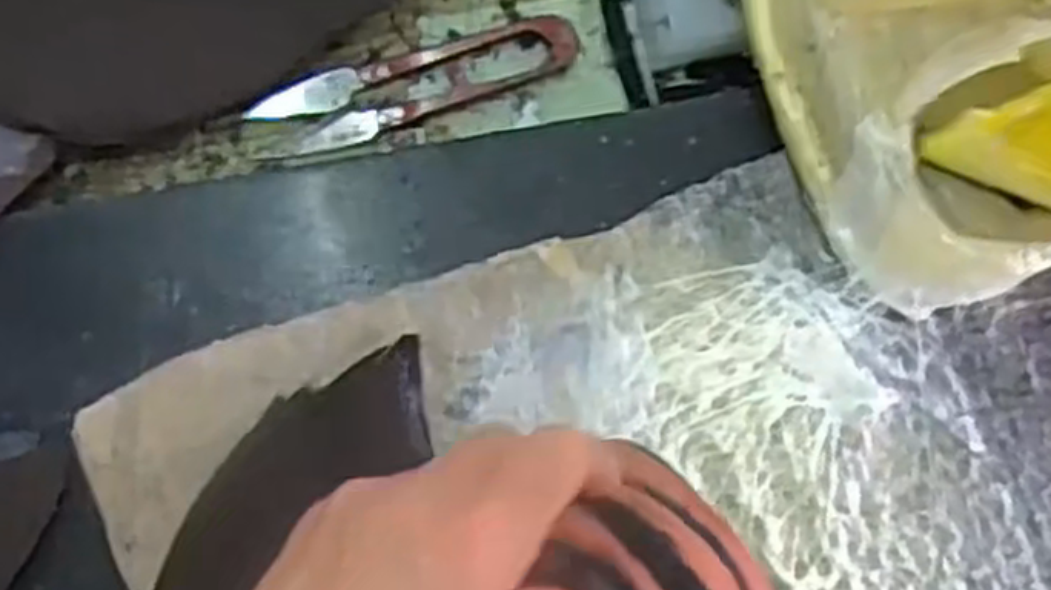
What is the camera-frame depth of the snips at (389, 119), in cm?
39.2
